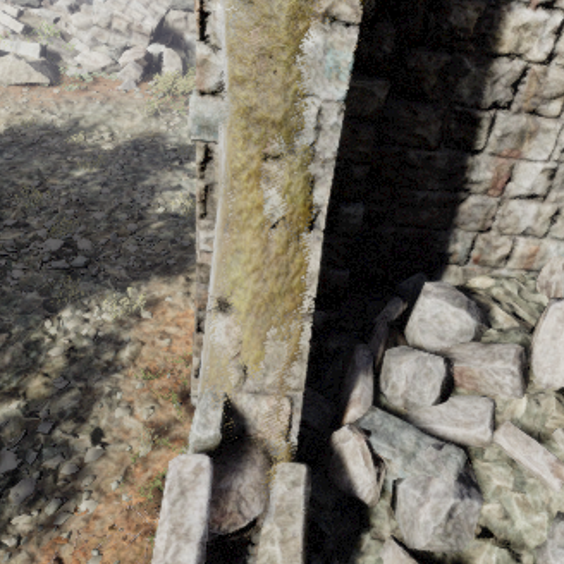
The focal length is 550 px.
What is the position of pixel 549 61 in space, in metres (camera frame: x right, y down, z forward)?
(2.00, -1.65, 3.70)

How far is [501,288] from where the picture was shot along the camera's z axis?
5.04 metres

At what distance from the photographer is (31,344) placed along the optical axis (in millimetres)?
6741

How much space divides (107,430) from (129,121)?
6524 mm

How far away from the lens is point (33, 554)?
17.2 feet

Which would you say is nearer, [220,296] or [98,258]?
[220,296]

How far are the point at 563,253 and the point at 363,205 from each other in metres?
2.24

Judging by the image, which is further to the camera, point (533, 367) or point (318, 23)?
point (533, 367)

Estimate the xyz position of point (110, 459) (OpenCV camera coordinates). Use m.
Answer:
(-1.57, 1.61, 5.85)

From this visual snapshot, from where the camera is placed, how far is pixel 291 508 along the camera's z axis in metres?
3.24

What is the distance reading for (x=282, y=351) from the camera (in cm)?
347

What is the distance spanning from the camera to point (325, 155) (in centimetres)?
301

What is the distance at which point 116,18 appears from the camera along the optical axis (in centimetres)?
1187

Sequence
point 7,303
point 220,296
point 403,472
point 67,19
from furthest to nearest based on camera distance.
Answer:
point 67,19 > point 7,303 > point 403,472 > point 220,296

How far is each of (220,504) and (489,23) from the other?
11.3 ft

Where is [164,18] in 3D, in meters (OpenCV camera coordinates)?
(-2.69, -6.09, 12.25)

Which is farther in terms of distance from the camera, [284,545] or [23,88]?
[23,88]

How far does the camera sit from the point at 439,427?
3841 mm

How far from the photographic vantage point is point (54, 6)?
12389mm

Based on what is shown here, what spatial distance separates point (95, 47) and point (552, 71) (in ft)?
37.4

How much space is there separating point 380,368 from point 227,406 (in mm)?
1367

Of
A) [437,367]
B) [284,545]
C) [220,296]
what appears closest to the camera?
[284,545]

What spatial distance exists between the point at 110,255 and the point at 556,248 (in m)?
5.68
